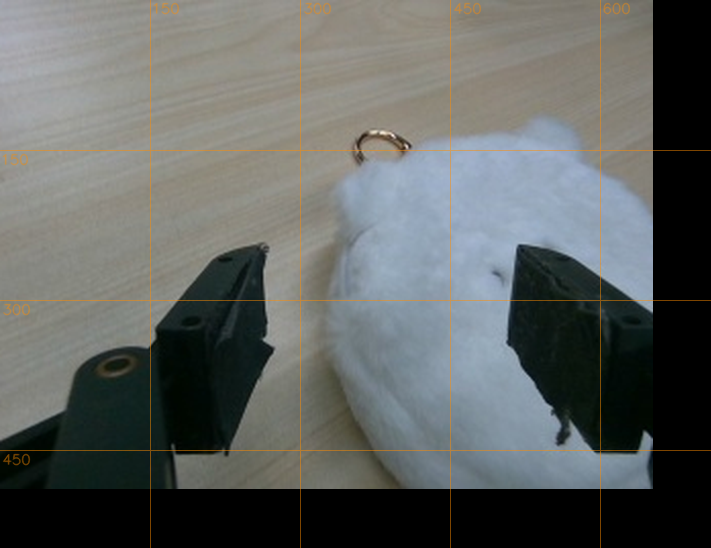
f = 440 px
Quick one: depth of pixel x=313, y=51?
9.2 inches.
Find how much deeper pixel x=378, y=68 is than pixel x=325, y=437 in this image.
4.3 inches.
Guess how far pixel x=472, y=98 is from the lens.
9.5 inches.
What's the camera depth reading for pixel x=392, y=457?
4.7 inches.
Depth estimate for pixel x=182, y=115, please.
7.4 inches.
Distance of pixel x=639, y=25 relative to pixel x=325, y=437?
16.8 inches.
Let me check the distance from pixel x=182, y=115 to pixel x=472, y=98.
6.0 inches.
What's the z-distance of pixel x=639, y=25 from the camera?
14.1 inches.
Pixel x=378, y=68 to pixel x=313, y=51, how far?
1.4 inches.
